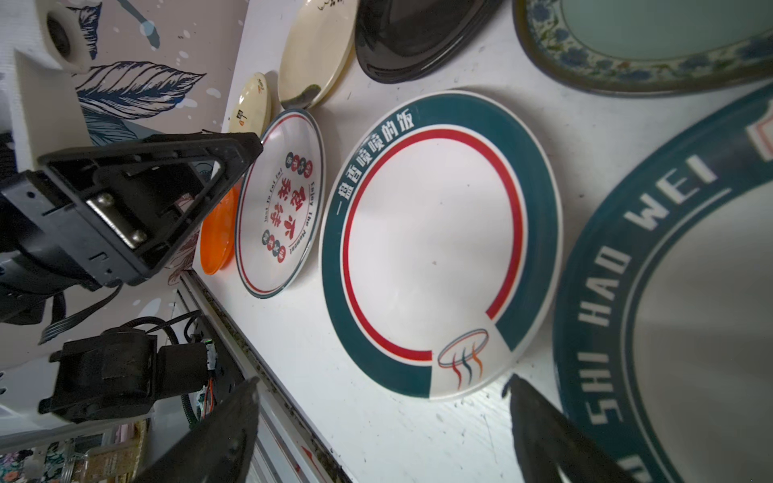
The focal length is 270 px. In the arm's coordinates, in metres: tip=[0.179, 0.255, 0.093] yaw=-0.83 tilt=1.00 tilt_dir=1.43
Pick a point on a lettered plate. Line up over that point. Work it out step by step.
Lettered plate: pixel (441, 244)
Where the gripper would land: (470, 364)
Gap right in the image ≈ -0.022 m
Gap up in the image ≈ 0.065 m
Image right, in the arm's axes = (cos(yaw), sin(yaw)) = (cos(-0.83), sin(-0.83)) = (0.675, -0.738)
Image up, in the arm's axes = (-sin(yaw), cos(yaw)) = (0.738, 0.675)
Move = gap right × image right + gap up × image up = -0.022 × (0.675, -0.738) + 0.065 × (0.738, 0.675) = (0.033, 0.060) m
Goal = tip + move = (0.179, 0.255) + (0.033, 0.060) = (0.212, 0.315) m
Distance to move = √(0.033² + 0.060²) = 0.068 m
Lined up to begin with (within 0.02 m)? 0.068 ≥ 0.02, so no
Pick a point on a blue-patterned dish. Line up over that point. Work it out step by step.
Blue-patterned dish: pixel (592, 66)
Where the gripper would land: (470, 364)
Gap right in the image ≈ 0.069 m
Gap up in the image ≈ 0.130 m
Image right, in the arm's axes = (cos(yaw), sin(yaw)) = (cos(-0.83), sin(-0.83)) = (0.675, -0.738)
Image up, in the arm's axes = (-sin(yaw), cos(yaw)) = (0.738, 0.675)
Move = gap right × image right + gap up × image up = 0.069 × (0.675, -0.738) + 0.130 × (0.738, 0.675) = (0.143, 0.037) m
Goal = tip + move = (0.179, 0.255) + (0.143, 0.037) = (0.322, 0.292) m
Distance to move = √(0.143² + 0.037²) = 0.148 m
Lined up to begin with (within 0.02 m)? 0.148 ≥ 0.02, so no
